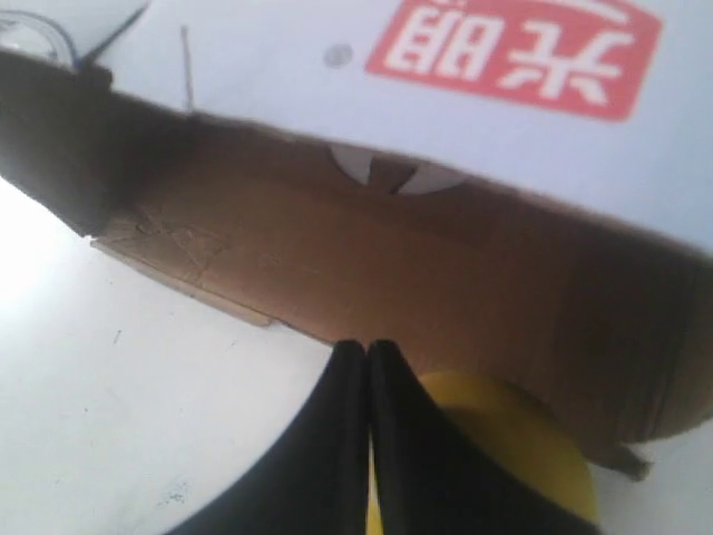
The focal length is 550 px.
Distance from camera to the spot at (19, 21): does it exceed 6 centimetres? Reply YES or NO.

YES

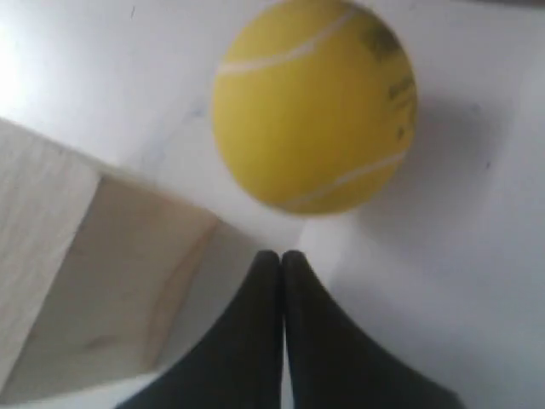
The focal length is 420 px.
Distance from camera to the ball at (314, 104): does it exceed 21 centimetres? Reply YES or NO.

NO

